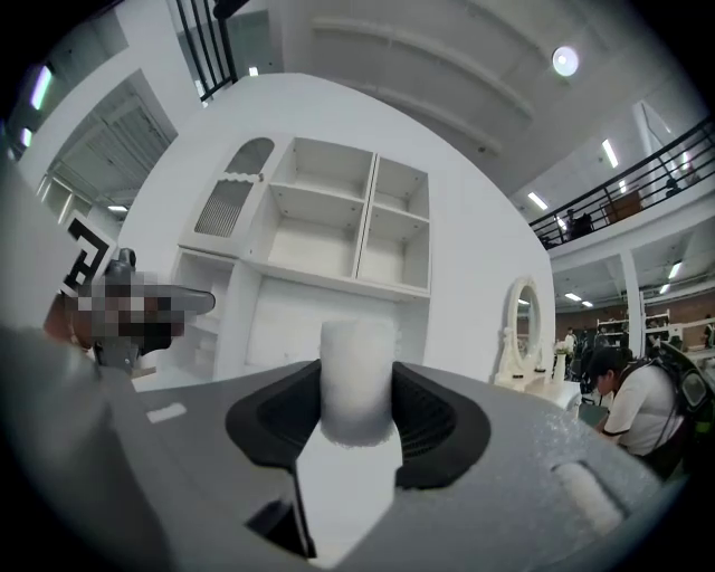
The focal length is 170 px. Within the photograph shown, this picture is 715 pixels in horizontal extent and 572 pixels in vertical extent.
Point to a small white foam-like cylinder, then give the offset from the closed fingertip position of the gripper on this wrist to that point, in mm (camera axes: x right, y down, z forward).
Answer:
(358, 380), offset (8, 6, -14)

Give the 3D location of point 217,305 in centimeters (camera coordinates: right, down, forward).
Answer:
(-63.9, 11.0, 64.4)

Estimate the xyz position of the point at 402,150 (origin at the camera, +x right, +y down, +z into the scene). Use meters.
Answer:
(0.335, -0.949, 1.014)

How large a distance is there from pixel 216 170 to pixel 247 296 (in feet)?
1.838

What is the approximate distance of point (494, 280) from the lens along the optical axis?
94.8 centimetres

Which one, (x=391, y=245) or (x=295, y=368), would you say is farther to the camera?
(x=391, y=245)

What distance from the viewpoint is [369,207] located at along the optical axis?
0.604 m

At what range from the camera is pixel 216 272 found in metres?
0.662

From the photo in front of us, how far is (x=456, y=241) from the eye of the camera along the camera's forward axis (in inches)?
36.72

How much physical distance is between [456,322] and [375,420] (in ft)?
3.046

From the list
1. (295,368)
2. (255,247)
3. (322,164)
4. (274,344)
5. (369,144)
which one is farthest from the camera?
(369,144)

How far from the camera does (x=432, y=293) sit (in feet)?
1.919

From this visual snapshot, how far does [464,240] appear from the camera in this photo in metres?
0.950

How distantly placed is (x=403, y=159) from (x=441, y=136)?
366.0cm

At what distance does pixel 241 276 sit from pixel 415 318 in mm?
669

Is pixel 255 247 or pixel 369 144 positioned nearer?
pixel 255 247

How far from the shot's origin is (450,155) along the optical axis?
1.131 metres

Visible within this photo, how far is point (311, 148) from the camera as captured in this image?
2.191 feet
